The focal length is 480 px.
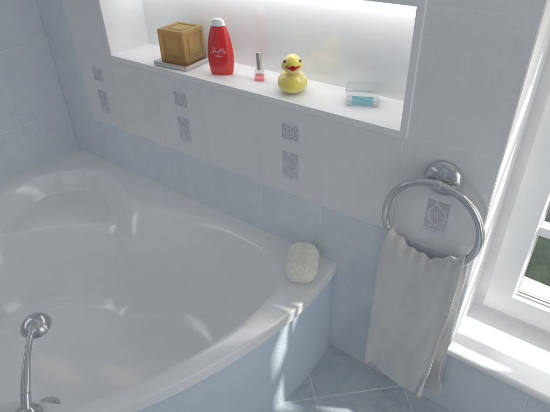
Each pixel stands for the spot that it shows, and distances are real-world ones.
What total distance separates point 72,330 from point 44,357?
0.15 metres

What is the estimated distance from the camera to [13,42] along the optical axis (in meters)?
2.04

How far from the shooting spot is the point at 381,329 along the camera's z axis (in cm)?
161

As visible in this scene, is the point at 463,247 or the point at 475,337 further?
the point at 475,337

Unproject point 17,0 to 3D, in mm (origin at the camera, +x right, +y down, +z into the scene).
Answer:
(-1082, -867, 2005)

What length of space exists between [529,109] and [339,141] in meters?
0.51

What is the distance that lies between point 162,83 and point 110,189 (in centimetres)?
66

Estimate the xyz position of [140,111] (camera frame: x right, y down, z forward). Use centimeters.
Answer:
(-56, -39, 198)

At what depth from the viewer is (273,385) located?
1.64 m

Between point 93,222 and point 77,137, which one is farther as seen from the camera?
point 77,137

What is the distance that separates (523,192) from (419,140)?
0.36 meters

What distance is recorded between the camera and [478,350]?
150cm

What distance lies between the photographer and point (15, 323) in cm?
204

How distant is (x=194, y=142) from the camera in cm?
186

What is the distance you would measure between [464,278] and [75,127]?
1.95 meters

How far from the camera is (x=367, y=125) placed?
1.33 metres

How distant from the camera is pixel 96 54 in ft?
6.49

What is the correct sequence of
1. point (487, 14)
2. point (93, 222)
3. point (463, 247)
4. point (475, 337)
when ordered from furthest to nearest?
point (93, 222) → point (475, 337) → point (463, 247) → point (487, 14)

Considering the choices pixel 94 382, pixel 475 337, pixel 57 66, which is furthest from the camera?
pixel 57 66

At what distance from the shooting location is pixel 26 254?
2.06m

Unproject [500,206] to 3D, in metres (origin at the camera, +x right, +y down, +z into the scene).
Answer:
(0.66, 0.00, 1.40)

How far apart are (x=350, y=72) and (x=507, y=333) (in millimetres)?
988
